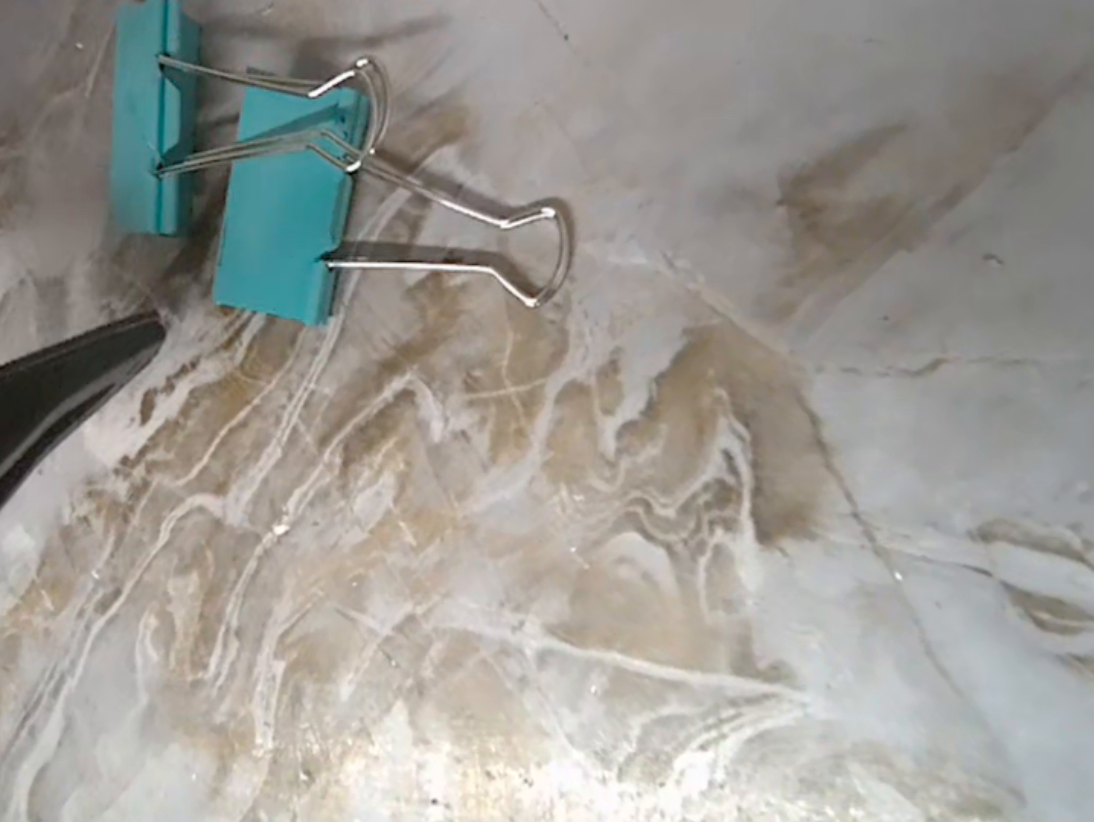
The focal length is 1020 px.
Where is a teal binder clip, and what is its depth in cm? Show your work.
Position in the image: (308, 131)
Edges: (291, 319), (370, 57)
Span in the image = √((370 − 291)² + (319 − 57)²) = 274 px
Physical span ≈ 6.0 cm
Depth = focal length × physical span / span in the image = 1020 × 6.0 / 274 = 22.3 cm
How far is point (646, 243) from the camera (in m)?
0.21
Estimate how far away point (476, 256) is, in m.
0.23
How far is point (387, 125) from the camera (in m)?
0.24
